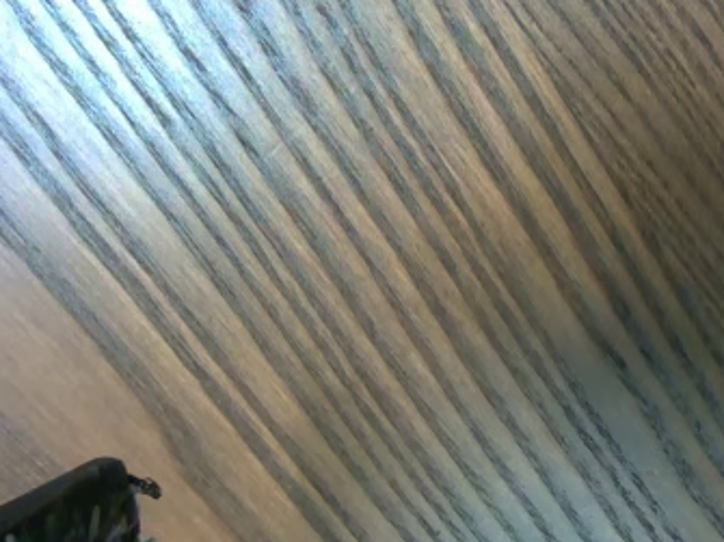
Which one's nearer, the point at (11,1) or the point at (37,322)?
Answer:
point at (11,1)
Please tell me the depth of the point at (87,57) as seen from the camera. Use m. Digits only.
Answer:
0.133
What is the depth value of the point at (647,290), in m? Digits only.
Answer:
0.118
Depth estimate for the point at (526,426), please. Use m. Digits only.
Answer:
0.138
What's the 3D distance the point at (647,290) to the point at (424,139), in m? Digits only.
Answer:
0.047
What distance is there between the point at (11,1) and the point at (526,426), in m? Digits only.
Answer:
0.122
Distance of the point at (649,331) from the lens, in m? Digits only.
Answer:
0.121
